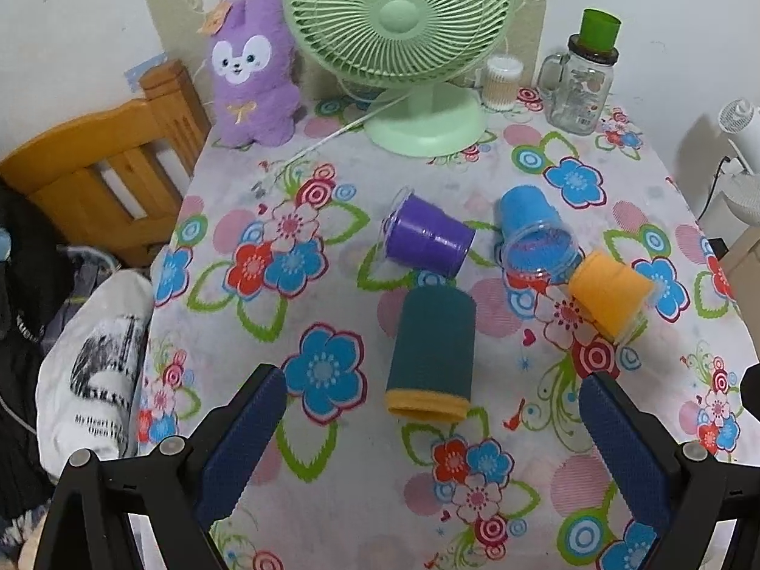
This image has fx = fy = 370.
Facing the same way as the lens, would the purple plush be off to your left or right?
left
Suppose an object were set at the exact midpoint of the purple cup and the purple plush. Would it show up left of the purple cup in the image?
yes
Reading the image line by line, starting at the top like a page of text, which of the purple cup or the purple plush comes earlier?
the purple plush
